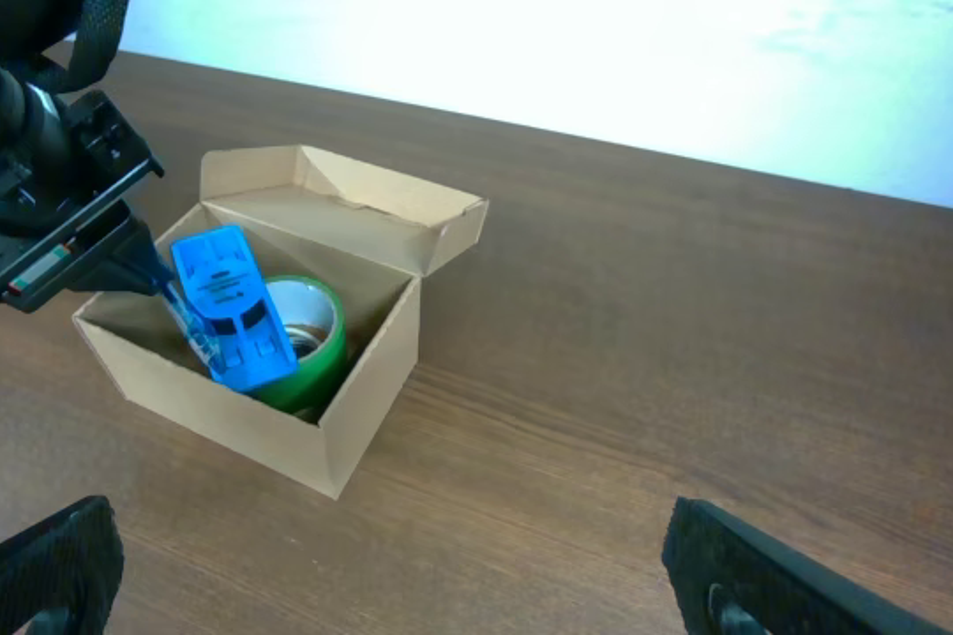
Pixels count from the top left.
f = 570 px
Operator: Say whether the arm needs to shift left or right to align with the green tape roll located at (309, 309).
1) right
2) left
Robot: 2)
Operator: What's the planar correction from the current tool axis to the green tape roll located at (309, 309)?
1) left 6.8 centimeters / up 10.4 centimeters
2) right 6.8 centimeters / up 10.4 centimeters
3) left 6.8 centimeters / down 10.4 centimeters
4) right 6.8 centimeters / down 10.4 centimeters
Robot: 3)
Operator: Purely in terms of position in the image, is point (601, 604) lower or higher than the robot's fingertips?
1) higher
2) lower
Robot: 2)
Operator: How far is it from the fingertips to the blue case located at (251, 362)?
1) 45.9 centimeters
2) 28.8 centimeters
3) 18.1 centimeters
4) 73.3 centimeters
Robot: 2)
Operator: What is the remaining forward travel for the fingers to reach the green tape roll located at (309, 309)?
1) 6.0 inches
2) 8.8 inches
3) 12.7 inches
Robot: 3)
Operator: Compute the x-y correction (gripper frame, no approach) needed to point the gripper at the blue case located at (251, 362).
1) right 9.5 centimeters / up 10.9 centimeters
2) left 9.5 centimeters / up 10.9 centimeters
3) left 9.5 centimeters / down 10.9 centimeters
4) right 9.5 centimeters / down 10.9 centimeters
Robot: 3)
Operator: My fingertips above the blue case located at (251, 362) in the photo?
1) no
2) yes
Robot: 1)
